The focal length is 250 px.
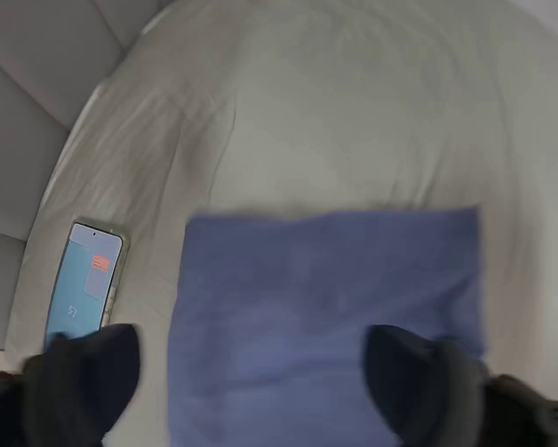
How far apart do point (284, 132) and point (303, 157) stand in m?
0.031

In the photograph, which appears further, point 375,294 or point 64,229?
point 64,229

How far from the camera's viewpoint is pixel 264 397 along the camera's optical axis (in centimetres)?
14.9

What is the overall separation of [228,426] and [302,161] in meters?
0.217

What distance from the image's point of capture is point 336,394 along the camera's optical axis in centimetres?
14.6

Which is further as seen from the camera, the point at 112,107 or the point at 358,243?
the point at 112,107

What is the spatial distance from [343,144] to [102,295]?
24.8 centimetres

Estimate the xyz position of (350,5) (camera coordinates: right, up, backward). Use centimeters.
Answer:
(11.9, 32.5, -26.9)

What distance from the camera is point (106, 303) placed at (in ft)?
0.562

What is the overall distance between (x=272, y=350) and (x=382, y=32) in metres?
0.377

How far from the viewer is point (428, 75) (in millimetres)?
220

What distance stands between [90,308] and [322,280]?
201 mm

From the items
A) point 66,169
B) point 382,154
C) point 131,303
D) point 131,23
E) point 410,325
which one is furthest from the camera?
point 131,23

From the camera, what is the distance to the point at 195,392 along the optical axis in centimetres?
15.1

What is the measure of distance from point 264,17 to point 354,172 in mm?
271

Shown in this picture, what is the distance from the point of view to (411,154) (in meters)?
0.195

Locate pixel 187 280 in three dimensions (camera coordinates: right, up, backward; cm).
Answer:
(-6.9, -4.4, -17.6)

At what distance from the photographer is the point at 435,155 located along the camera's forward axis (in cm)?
19.3

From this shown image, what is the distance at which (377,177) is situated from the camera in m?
0.191

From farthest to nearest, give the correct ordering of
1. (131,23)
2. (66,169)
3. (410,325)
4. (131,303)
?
(131,23) → (66,169) → (131,303) → (410,325)

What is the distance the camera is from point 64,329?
0.165m

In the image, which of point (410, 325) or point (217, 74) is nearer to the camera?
point (410, 325)

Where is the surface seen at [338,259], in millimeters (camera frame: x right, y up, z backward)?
(43, -26, -175)
